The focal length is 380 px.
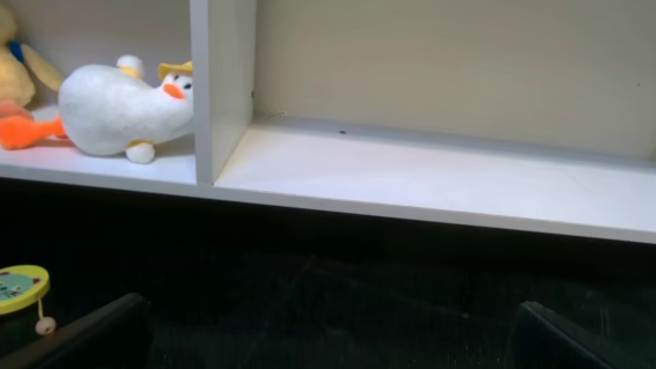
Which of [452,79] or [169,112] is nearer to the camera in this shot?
[169,112]

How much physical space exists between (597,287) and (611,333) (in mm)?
62

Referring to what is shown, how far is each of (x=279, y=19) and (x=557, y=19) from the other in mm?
316

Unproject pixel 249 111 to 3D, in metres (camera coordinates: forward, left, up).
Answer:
(0.427, 0.088, 0.082)

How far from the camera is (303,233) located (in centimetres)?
40.3

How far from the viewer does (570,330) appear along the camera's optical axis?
0.259 ft

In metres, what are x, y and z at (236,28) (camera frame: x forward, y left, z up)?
(0.328, 0.079, 0.135)

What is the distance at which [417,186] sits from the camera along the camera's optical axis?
1.155ft

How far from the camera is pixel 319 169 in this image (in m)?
0.360

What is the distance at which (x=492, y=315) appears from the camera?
323 millimetres

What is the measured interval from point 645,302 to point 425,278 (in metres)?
0.211

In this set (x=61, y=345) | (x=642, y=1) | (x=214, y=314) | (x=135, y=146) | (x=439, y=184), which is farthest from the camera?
(x=642, y=1)

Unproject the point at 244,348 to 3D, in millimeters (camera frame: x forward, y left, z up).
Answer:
(273, 60, -119)

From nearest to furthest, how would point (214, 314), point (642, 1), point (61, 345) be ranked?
point (61, 345) → point (214, 314) → point (642, 1)

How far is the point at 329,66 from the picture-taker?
0.450 meters

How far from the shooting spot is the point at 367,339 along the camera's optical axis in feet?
0.952

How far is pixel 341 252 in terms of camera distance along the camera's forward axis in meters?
0.381

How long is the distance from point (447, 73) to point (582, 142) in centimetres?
21.9

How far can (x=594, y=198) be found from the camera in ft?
1.234

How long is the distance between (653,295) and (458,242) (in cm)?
18.7

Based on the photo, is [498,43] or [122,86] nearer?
[122,86]

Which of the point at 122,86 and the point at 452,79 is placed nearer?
the point at 122,86

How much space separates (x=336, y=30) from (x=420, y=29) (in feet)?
0.317
